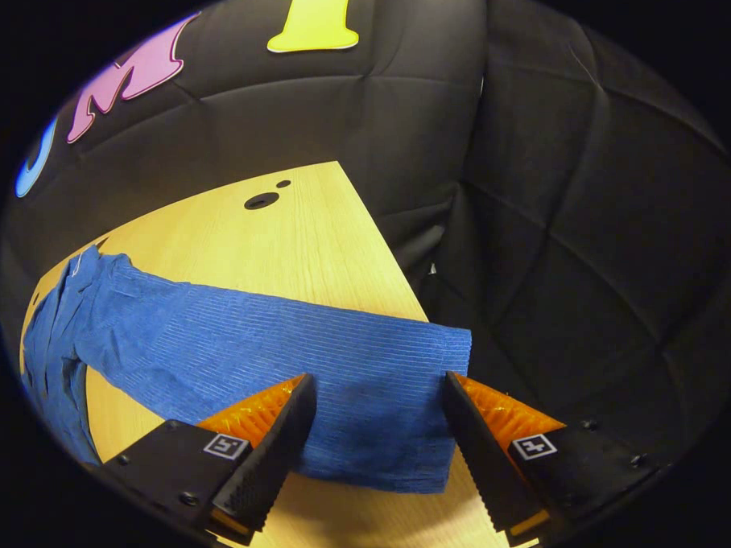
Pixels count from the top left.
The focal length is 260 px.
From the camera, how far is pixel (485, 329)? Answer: 60.9 cm
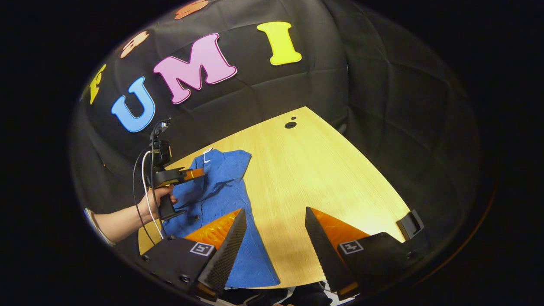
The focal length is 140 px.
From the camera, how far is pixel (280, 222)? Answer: 28.6 cm
